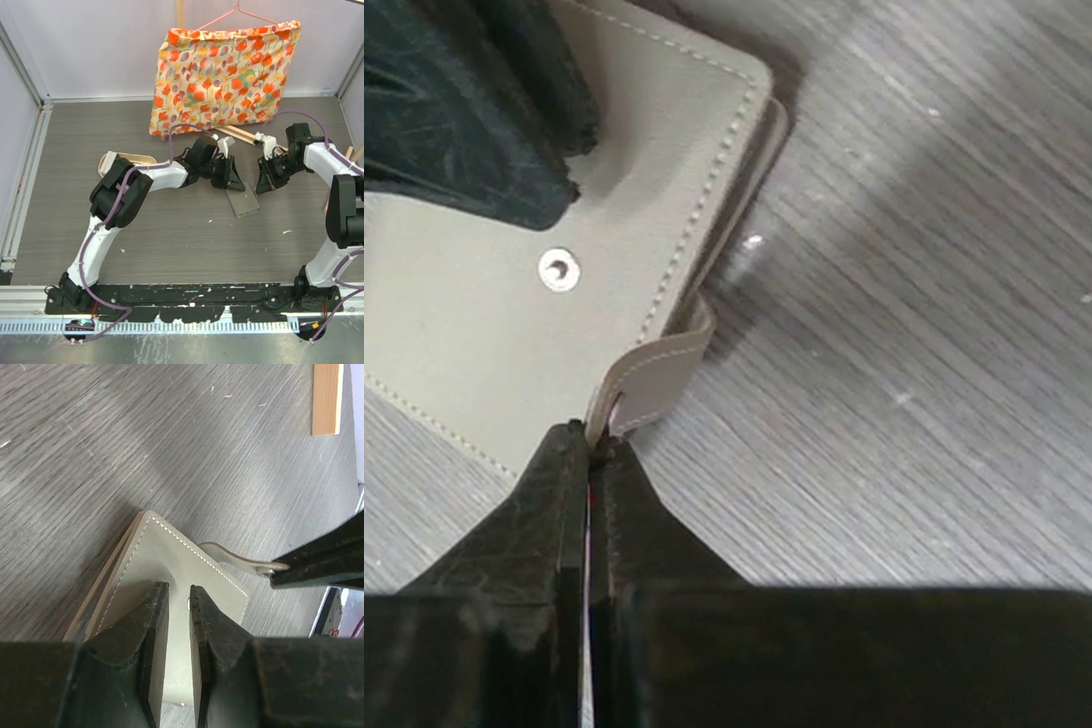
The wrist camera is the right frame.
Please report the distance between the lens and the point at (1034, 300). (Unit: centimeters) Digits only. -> 16.5
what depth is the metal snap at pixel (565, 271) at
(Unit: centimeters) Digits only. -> 17.1
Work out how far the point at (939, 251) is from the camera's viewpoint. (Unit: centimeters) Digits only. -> 16.6
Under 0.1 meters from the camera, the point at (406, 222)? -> nope
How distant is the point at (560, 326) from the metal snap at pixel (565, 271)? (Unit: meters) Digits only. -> 0.012
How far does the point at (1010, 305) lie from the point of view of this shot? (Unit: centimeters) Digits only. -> 16.6
